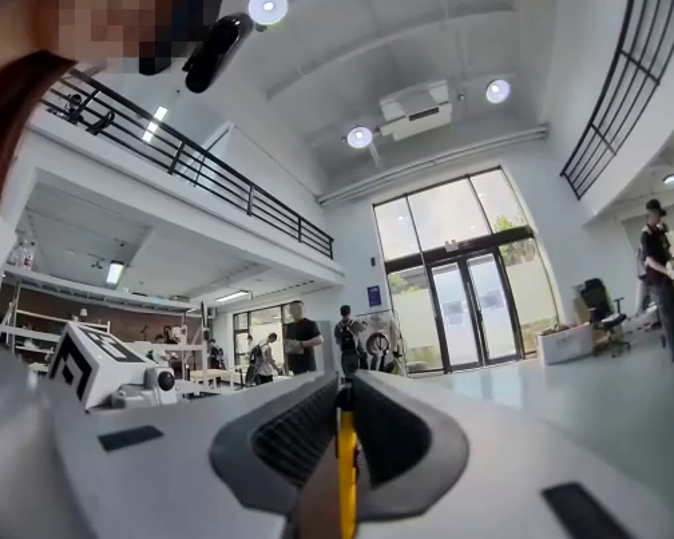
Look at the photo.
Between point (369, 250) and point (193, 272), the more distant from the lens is point (369, 250).
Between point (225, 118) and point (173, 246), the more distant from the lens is point (225, 118).
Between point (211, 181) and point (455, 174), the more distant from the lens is point (455, 174).
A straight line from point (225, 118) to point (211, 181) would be 1.7m long.
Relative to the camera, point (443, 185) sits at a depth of 4.1m.
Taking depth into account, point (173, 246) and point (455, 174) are 5.5m apart.
